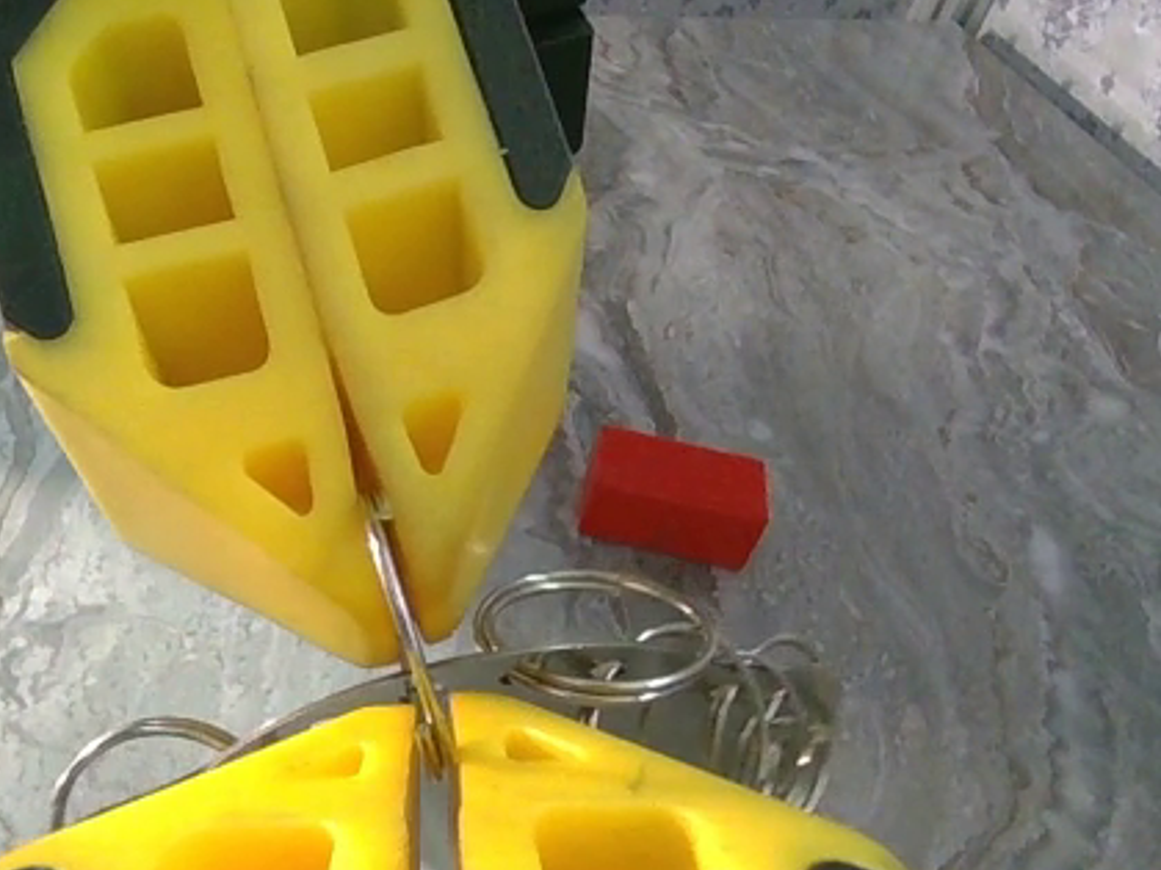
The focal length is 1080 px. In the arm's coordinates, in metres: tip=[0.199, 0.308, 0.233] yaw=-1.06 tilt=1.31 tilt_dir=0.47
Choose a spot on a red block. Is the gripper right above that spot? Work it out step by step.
Red block: at (670, 493)
Spot straight below the gripper: (436, 751)
Gap right in the image ≈ 0.109 m
Gap up in the image ≈ 0.199 m
Image right, in the arm's axes = (cos(yaw), sin(yaw)) = (cos(-1.06), sin(-1.06)) = (0.489, -0.872)
Image up, in the arm's axes = (-sin(yaw), cos(yaw)) = (0.872, 0.489)
Move = gap right × image right + gap up × image up = 0.109 × (0.489, -0.872) + 0.199 × (0.872, 0.489) = (0.227, 0.002) m
Target = tip + move = (0.199, 0.308) + (0.227, 0.002) = (0.426, 0.310) m
Length of the move = √(0.227² + 0.002²) = 0.227 m
Lined up (within 0.02 m)? 0.227 ≥ 0.02, so no
